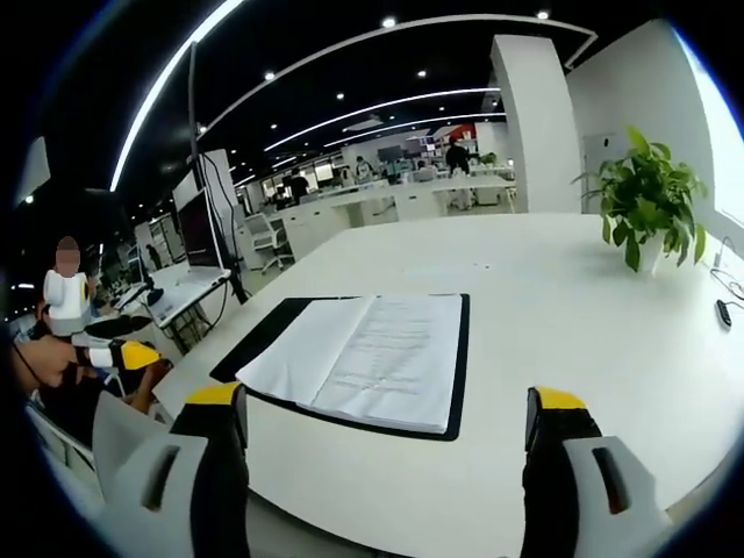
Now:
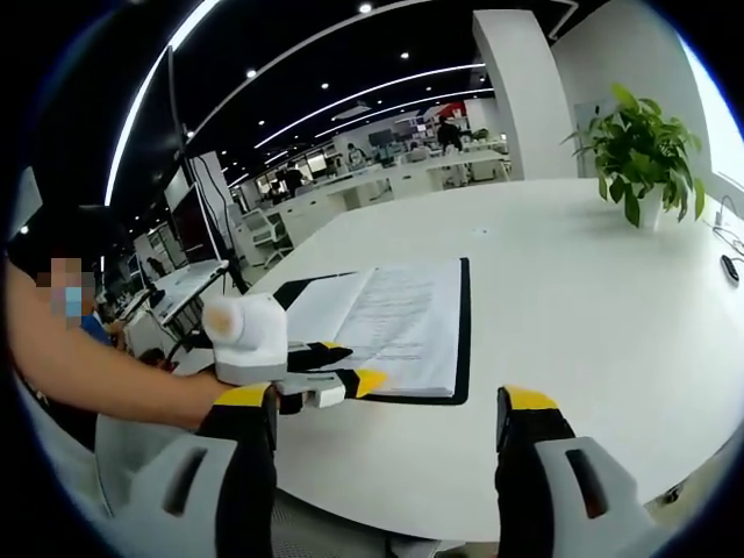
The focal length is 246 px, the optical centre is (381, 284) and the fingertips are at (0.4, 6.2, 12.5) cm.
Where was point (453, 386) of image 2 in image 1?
[446, 423]
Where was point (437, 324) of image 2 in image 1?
[434, 361]
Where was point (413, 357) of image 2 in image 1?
[409, 391]
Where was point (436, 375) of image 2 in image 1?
[430, 411]
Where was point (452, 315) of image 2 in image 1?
[449, 353]
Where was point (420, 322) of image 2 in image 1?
[417, 358]
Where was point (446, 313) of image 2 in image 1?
[444, 350]
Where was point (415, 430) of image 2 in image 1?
[407, 461]
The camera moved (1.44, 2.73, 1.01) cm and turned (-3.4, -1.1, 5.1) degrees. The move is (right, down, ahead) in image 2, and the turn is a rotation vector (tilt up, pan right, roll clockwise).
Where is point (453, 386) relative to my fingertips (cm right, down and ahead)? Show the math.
Match in image 1: (446, 423)
Lens distortion: too large to triangulate
Depth ≈ 23.9 cm
Right of the camera ≈ 7.7 cm
Down from the camera ≈ 11.0 cm
Offset = (right, down, depth) − fingertips = (7.7, 11.0, 23.9) − (0.4, 6.2, 12.5) = (7.3, 4.8, 11.4) cm
Between the fingers? no
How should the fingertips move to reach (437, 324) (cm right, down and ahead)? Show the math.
Match in image 1: (434, 361)
Lens distortion: too large to triangulate
Depth ≈ 32.3 cm
Right of the camera ≈ 7.5 cm
Down from the camera ≈ 5.5 cm
Offset = (right, down, depth) − fingertips = (7.5, 5.5, 32.3) − (0.4, 6.2, 12.5) = (7.1, -0.7, 19.8) cm
Between the fingers? no
